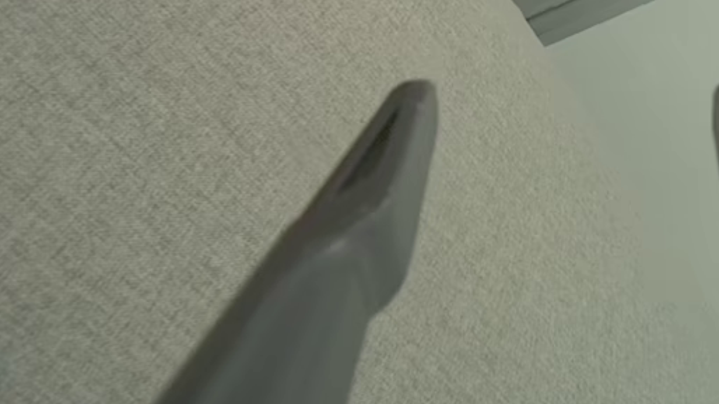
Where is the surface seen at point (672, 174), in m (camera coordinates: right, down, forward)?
(0.407, -0.028, 0.848)

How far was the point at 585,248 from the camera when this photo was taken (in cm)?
38.8

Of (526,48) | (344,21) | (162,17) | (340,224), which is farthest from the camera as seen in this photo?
(526,48)

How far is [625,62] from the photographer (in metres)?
0.755

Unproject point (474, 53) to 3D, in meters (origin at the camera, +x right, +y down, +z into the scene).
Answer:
(0.060, -0.079, 0.360)

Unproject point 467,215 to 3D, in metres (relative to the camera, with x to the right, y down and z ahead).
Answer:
(0.048, 0.007, 0.309)

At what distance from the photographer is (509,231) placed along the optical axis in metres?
0.331

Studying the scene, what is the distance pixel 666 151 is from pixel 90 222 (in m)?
0.778

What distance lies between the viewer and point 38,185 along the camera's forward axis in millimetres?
190

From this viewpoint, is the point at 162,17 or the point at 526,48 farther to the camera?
the point at 526,48

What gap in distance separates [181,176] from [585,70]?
0.663 meters

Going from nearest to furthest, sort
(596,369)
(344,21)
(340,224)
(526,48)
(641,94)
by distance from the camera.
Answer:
(340,224) → (344,21) → (596,369) → (526,48) → (641,94)

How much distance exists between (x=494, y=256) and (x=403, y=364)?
0.252ft

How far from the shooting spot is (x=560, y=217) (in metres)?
0.374

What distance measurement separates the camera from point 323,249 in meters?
0.079

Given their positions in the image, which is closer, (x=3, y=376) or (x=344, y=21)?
(x=3, y=376)

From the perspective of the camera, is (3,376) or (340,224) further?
(3,376)

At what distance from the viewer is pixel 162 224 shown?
209mm

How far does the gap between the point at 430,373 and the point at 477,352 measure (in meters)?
0.030

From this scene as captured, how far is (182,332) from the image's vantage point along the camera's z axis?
0.679ft

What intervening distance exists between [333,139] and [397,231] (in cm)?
17.7

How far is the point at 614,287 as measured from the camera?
40.0cm
